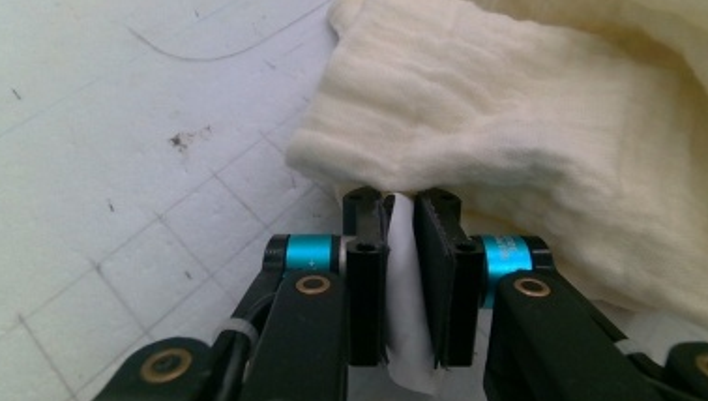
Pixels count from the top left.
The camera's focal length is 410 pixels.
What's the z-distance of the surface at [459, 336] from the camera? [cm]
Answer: 7.6 cm
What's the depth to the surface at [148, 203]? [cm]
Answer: 11.9 cm
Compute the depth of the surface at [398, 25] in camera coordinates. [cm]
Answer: 11.5 cm
